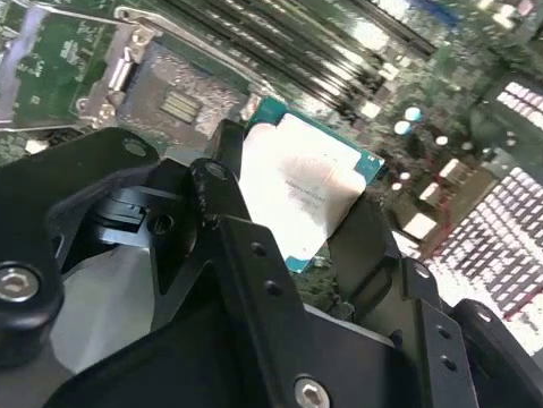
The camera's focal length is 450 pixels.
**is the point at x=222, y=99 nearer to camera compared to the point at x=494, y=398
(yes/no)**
no

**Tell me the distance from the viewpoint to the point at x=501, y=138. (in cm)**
It's about 24.7cm away.

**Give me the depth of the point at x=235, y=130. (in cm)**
I'd estimate 13.9cm.

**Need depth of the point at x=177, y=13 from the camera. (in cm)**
22.7cm or so.

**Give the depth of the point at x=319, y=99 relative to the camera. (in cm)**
25.3cm, roughly.

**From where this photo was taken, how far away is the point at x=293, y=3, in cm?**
Roughly 22.9cm from the viewpoint.

